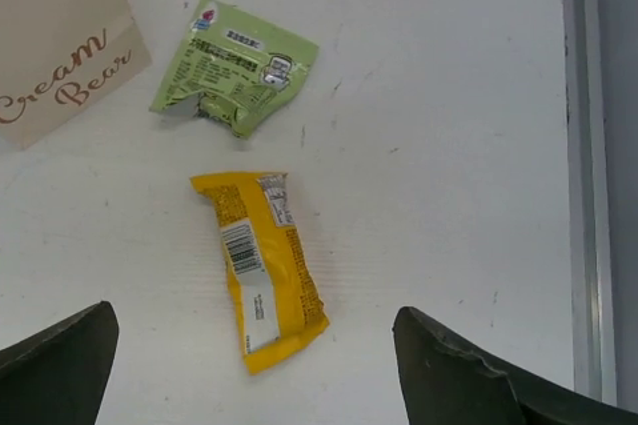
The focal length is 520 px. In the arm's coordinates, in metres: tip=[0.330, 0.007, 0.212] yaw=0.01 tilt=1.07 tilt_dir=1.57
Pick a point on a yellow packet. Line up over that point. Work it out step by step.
Yellow packet: pixel (280, 313)
Spot straight below the gripper: (261, 339)
Gap right in the picture ≈ 0.011 m
Gap up in the picture ≈ 0.016 m
Picture right, in the arm's axes = (cos(yaw), sin(yaw)) = (cos(0.01), sin(0.01)) = (1.000, 0.010)
Picture up, in the arm's axes = (-sin(yaw), cos(yaw)) = (-0.010, 1.000)
Move = gap right * picture right + gap up * picture up = 0.011 * (1.000, 0.010) + 0.016 * (-0.010, 1.000) = (0.011, 0.016) m
New position = tip + move = (0.330, 0.007) + (0.011, 0.016) = (0.341, 0.023) m
Distance to move = sqrt(0.011^2 + 0.016^2) = 0.019 m
Lined up already (within 0.02 m)? 0.019 < 0.02, so yes
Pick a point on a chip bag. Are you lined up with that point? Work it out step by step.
Chip bag: pixel (239, 67)
Spot straight below the gripper: (261, 339)
Gap right in the picture ≈ -0.018 m
Gap up in the picture ≈ 0.187 m
Picture right, in the arm's axes = (cos(yaw), sin(yaw)) = (cos(0.01), sin(0.01)) = (1.000, 0.010)
Picture up, in the arm's axes = (-sin(yaw), cos(yaw)) = (-0.010, 1.000)
Move = gap right * picture right + gap up * picture up = -0.018 * (1.000, 0.010) + 0.187 * (-0.010, 1.000) = (-0.020, 0.187) m
New position = tip + move = (0.330, 0.007) + (-0.020, 0.187) = (0.310, 0.194) m
Distance to move = sqrt((-0.020)^2 + 0.187^2) = 0.188 m
Lined up (within 0.02 m)? 0.188 >= 0.02, so no
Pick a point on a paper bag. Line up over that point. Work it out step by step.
Paper bag: pixel (16, 23)
Spot straight below the gripper: (261, 339)
Gap right in the picture ≈ -0.123 m
Gap up in the picture ≈ 0.151 m
Picture right, in the arm's axes = (cos(yaw), sin(yaw)) = (cos(0.01), sin(0.01)) = (1.000, 0.010)
Picture up, in the arm's axes = (-sin(yaw), cos(yaw)) = (-0.010, 1.000)
Move = gap right * picture right + gap up * picture up = -0.123 * (1.000, 0.010) + 0.151 * (-0.010, 1.000) = (-0.125, 0.150) m
New position = tip + move = (0.330, 0.007) + (-0.125, 0.150) = (0.205, 0.157) m
Distance to move = sqrt((-0.125)^2 + 0.150^2) = 0.195 m
Lined up already (within 0.02 m)? 0.195 >= 0.02, so no
